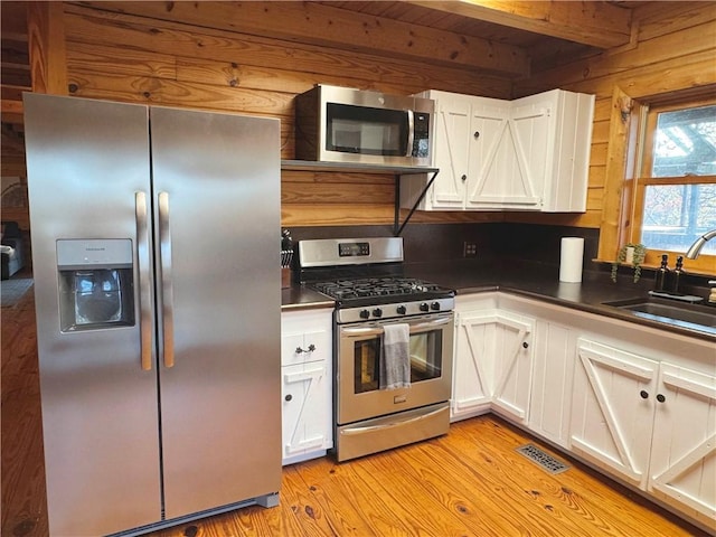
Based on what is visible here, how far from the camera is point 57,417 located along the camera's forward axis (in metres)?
1.71

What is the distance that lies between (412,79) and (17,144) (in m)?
2.92

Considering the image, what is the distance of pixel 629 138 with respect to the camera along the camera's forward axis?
2.82 metres

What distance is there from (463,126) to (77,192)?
218 cm

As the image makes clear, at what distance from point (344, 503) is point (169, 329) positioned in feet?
3.68

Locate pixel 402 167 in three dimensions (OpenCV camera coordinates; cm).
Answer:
(25, -58, 269)

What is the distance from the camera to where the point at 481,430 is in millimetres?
2857

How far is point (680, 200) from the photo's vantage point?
2.66 m

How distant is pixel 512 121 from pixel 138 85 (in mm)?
2267

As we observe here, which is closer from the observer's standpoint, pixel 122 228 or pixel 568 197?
pixel 122 228

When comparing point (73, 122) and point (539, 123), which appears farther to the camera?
point (539, 123)

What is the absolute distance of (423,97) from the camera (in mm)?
2859

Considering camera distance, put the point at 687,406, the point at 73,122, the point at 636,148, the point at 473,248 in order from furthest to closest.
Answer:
the point at 473,248 → the point at 636,148 → the point at 687,406 → the point at 73,122

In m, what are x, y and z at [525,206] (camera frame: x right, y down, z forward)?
(1.09, -0.41, 3.09)

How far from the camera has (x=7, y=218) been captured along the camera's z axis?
3.65 m

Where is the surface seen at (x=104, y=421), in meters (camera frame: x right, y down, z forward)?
(-0.95, 0.57, 1.78)

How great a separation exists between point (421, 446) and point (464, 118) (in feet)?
6.52

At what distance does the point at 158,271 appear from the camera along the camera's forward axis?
178 centimetres

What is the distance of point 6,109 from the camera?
220 centimetres

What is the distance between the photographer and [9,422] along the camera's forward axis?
2906mm

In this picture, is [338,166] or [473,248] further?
[473,248]

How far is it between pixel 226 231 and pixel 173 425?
0.81m

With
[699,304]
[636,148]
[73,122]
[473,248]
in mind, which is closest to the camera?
[73,122]
